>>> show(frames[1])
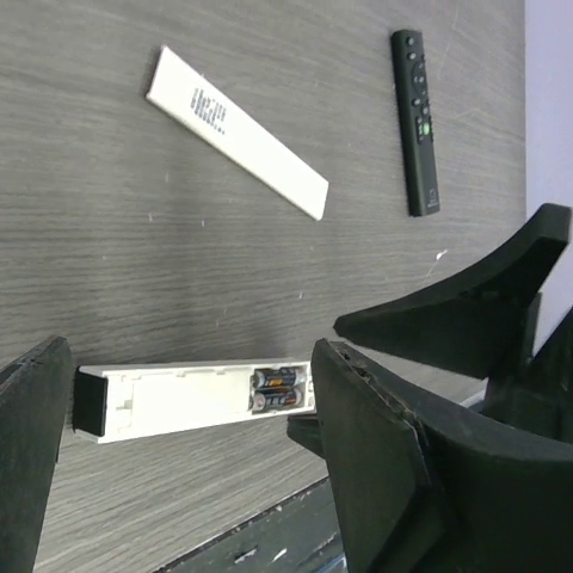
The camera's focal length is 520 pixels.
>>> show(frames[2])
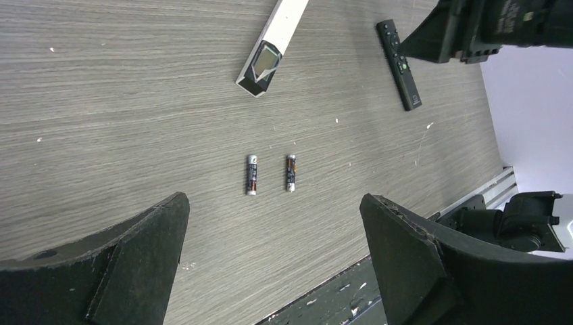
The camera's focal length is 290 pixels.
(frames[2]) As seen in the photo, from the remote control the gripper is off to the left.
